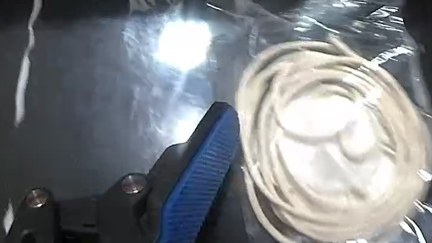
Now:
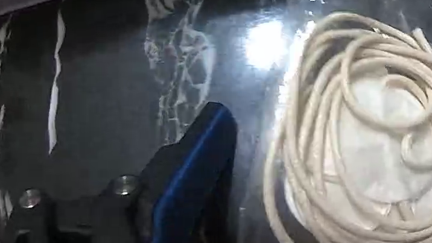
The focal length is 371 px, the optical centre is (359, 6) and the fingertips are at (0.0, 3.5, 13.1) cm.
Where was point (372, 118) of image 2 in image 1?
[335, 127]
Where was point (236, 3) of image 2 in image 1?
[213, 10]
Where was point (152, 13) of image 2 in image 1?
[133, 5]
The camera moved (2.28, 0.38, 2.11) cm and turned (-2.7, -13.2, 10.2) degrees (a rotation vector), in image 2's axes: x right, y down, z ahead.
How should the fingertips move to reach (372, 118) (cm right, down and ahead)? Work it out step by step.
Match in image 1: (335, 127)
Lens distortion: small
With the camera's turn undone = (335, 127) rotated by (2.7, 13.2, -10.2) degrees = (441, 105)
Disparity in x = 441 - 372 = 69 px
Pixels from centre = 441 - 359 = 82 px
Depth = (focal length * move right - pixels from centre * move ahead) / disparity = (371 * 2.28 - 82 * 2.11) / 69 = (845.88 - 173.02) / 69 = 672.86 / 69 = 9.8 cm
Right of the camera = (x - centre x) * depth / focal length = (372 - 359) * 9.8 / 371 = 0.3 cm
Down from the camera = (y - centre y) * depth / focal length = (118 - 6) * 9.8 / 371 = 3.0 cm
From the fingertips = (right, down, depth) - fingertips = (0.3, 3.0, 9.8) - (0.0, 3.5, 13.1) = (0.3, -0.5, -3.3) cm
Would the fingertips close on that exact spot? maybe
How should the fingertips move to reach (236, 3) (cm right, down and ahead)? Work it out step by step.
Match in image 1: (213, 10)
Lens distortion: small
With the camera's turn undone = (213, 10) rotated by (2.7, 13.2, -10.2) degrees = (306, 10)
Disparity in x = 306 - 236 = 70 px
Pixels from centre = 306 - 359 = -53 px
Depth = (focal length * move right - pixels from centre * move ahead) / disparity = (371 * 2.28 - (-53) * 2.11) / 70 = (845.88 - (-111.83)) / 70 = 957.71 / 70 = 13.7 cm
Right of the camera ≈ -4.7 cm
Down from the camera ≈ -0.1 cm
From the fingertips = (right, down, depth) - fingertips = (-4.7, -0.1, 13.7) - (0.0, 3.5, 13.1) = (-4.7, -3.6, 0.6) cm
Would the fingertips close on that exact spot? no
